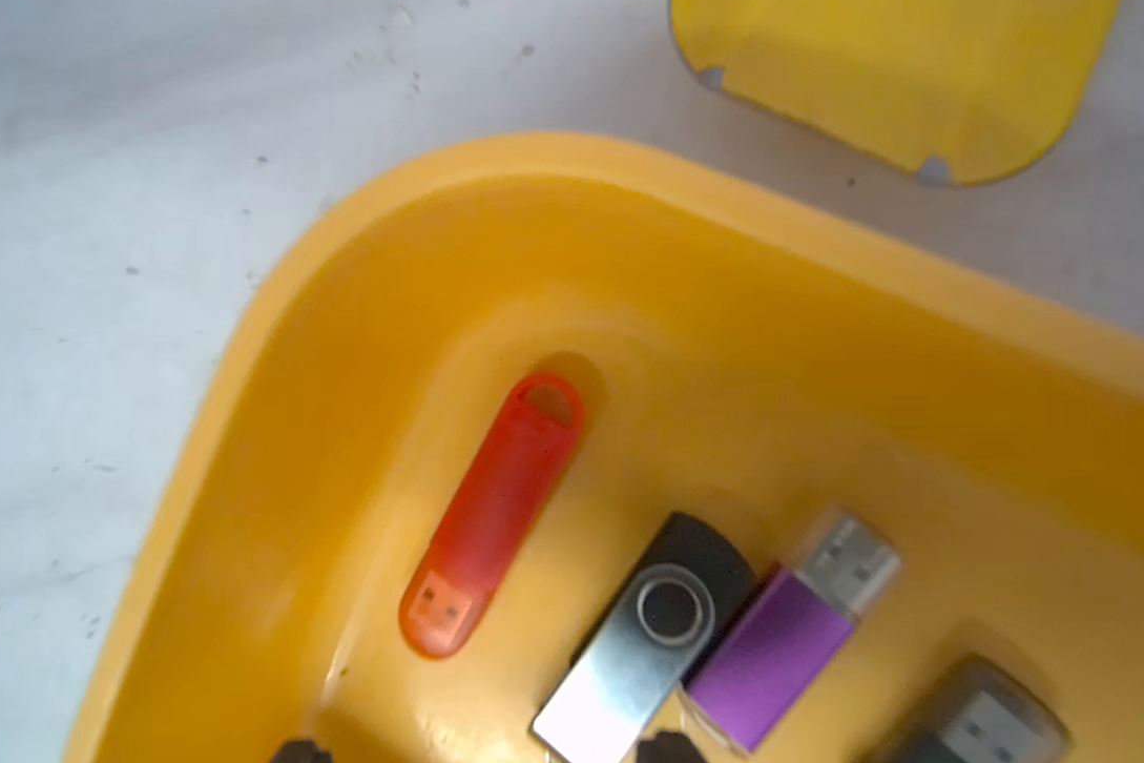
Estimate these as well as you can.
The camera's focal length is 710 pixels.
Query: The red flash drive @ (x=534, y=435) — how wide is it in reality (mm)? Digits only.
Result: 17
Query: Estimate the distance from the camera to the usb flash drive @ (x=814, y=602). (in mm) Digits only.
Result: 132
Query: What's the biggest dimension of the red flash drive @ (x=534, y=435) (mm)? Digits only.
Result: 63
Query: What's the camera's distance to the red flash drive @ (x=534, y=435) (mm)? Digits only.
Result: 149
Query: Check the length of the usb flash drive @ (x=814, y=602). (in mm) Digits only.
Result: 46
